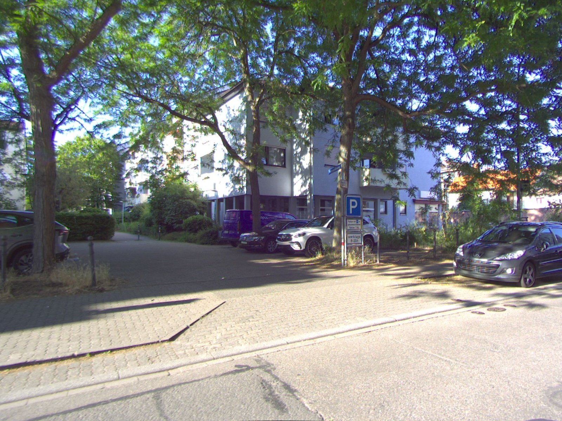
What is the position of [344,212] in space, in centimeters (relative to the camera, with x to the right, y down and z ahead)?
(195, 5, 1072)

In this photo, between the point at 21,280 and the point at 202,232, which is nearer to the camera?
the point at 21,280

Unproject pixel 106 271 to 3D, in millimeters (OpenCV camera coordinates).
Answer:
(-4721, 1580, 9374)

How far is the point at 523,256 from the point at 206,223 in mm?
18990

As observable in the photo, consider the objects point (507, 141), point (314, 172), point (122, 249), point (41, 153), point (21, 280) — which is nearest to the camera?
point (21, 280)

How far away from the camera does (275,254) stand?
13.4 m

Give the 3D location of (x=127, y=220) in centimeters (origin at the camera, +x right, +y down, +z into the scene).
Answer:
(-1815, 110, 4107)

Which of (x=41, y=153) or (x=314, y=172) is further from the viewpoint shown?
(x=314, y=172)

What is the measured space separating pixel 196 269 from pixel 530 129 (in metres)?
10.7

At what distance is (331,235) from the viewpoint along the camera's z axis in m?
12.5

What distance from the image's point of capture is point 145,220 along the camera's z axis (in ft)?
101

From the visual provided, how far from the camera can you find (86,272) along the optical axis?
776 cm

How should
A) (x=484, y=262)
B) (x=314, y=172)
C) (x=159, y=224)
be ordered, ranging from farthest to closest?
(x=159, y=224) > (x=314, y=172) > (x=484, y=262)

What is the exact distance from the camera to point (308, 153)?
22357 mm

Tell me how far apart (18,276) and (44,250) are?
0.68 meters

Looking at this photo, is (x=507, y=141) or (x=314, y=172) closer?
(x=507, y=141)

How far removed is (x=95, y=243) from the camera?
1879 centimetres

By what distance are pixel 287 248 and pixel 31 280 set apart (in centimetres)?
895

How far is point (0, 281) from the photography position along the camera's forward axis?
21.0ft

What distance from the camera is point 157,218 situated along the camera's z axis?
2730cm

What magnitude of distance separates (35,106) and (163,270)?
188 inches

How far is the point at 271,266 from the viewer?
1051 cm

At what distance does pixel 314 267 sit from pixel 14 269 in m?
7.61
